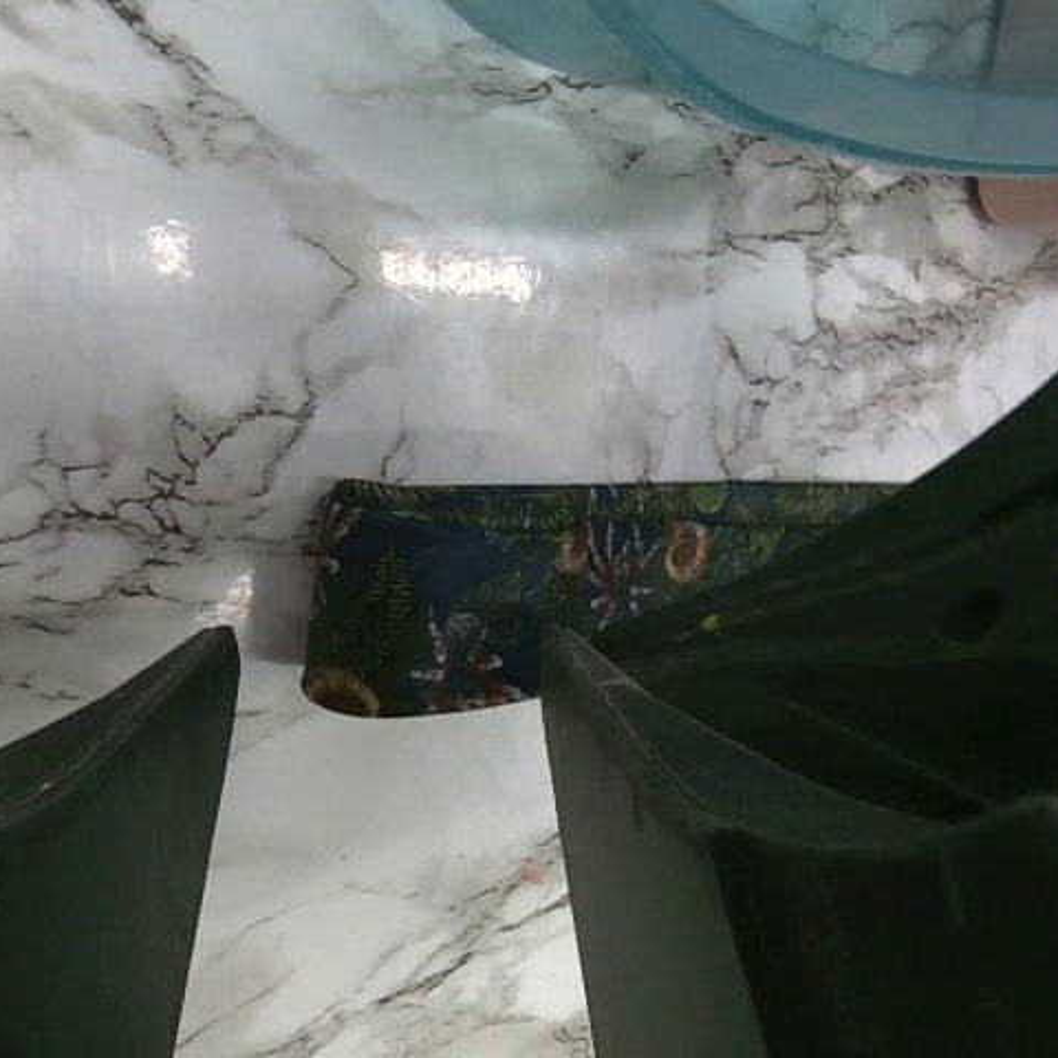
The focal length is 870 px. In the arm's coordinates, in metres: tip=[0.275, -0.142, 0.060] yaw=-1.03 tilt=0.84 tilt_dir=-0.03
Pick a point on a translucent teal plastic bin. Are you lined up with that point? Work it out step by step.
Translucent teal plastic bin: at (966, 87)
Going straight down, the gripper lands at: (299, 601)
Error right in the image ≈ 0.094 m
Error up in the image ≈ 0.095 m
Image right, in the arm's axes = (cos(yaw), sin(yaw)) = (cos(-1.03), sin(-1.03)) = (0.515, -0.857)
Image up, in the arm's axes = (-sin(yaw), cos(yaw)) = (0.857, 0.515)
Move = error right * image right + error up * image up = 0.094 * (0.515, -0.857) + 0.095 * (0.857, 0.515) = (0.130, -0.032) m
Goal = tip + move = (0.275, -0.142) + (0.130, -0.032) = (0.405, -0.174) m
Distance to move = sqrt(0.130^2 + (-0.032)^2) = 0.134 m
Lined up (within 0.02 m)? 0.134 >= 0.02, so no
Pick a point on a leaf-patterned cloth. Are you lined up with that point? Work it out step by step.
Leaf-patterned cloth: at (441, 583)
Going straight down, the gripper lands at: (299, 601)
Error right in the image ≈ 0.022 m
Error up in the image ≈ 0.005 m
Image right, in the arm's axes = (cos(yaw), sin(yaw)) = (cos(-1.03), sin(-1.03)) = (0.515, -0.857)
Image up, in the arm's axes = (-sin(yaw), cos(yaw)) = (0.857, 0.515)
Move = error right * image right + error up * image up = 0.022 * (0.515, -0.857) + 0.005 * (0.857, 0.515) = (0.016, -0.016) m
Goal = tip + move = (0.275, -0.142) + (0.016, -0.016) = (0.291, -0.158) m
Distance to move = sqrt(0.016^2 + (-0.016)^2) = 0.023 m
Lined up (within 0.02 m)? 0.023 >= 0.02, so no
